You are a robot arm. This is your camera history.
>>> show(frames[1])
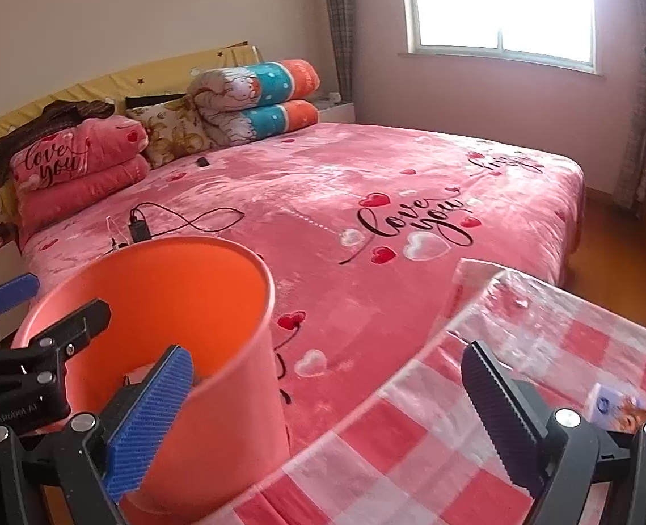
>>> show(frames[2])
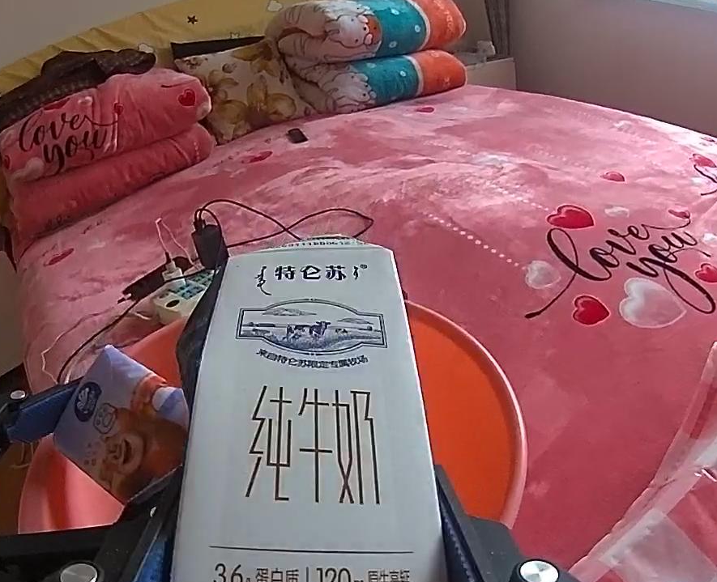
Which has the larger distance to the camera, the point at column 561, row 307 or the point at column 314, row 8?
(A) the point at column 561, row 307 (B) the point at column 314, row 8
B

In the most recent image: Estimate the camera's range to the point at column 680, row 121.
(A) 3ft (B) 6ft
B

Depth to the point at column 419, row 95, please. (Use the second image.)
6ft

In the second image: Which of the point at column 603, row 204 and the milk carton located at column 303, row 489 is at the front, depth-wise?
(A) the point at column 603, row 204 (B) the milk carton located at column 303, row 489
B

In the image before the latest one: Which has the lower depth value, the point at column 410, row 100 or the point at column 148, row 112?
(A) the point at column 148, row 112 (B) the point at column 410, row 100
A

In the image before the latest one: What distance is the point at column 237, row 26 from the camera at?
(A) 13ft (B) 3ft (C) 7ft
C

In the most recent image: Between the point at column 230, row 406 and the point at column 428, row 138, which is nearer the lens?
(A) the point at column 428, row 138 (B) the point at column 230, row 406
B

